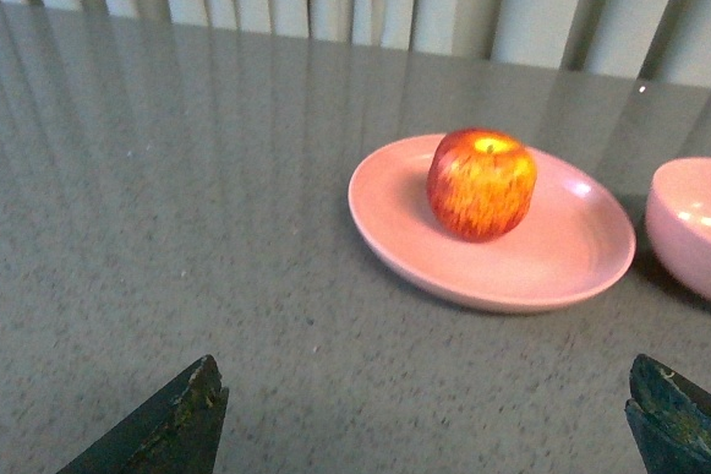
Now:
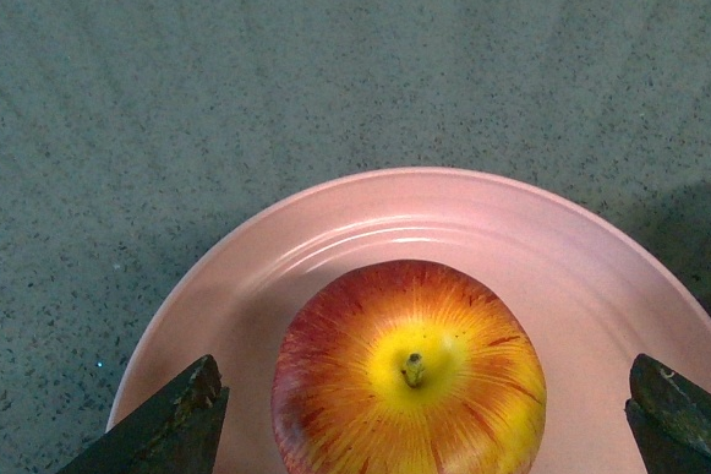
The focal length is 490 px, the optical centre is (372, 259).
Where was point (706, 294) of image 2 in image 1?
[636, 225]
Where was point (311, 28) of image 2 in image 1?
[452, 97]
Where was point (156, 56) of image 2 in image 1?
[367, 91]
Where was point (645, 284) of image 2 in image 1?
[595, 192]
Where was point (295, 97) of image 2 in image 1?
[438, 119]
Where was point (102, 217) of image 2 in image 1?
[336, 137]
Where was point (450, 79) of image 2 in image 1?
[524, 130]
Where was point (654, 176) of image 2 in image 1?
[625, 185]
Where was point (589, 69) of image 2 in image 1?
[605, 142]
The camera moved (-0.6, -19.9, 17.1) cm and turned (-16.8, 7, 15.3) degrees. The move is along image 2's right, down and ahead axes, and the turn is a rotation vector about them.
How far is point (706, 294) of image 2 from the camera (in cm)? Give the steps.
Match in image 1: (636, 225)
Lens distortion: small
Corrected for the turn = (636, 225) rotated by (16.8, -7, -15.3) degrees = (544, 16)
Disparity in y = 16 - 294 = -278 px
Pixels from centre = 16 - 259 = -243 px
Depth = (focal length × move down - pixels from centre × move ahead) / disparity = (490 × (-19.9) - (-243) × 17.1) / (-278) = (-9751 - (-4155.3)) / (-278) = -5595.7 / (-278) = 20.1 cm
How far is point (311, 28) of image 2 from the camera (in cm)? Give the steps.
Match in image 1: (452, 97)
Lens distortion: small
Corrected for the turn = (452, 97) rotated by (16.8, -7, -15.3) degrees = (326, -92)
Disparity in y = -92 - 28 = -120 px
Pixels from centre = -92 - 259 = -351 px
Depth = (focal length × move down - pixels from centre × move ahead) / disparity = (490 × (-19.9) - (-351) × 17.1) / (-120) = (-9751 - (-6002.1)) / (-120) = -3748.9 / (-120) = 31.2 cm
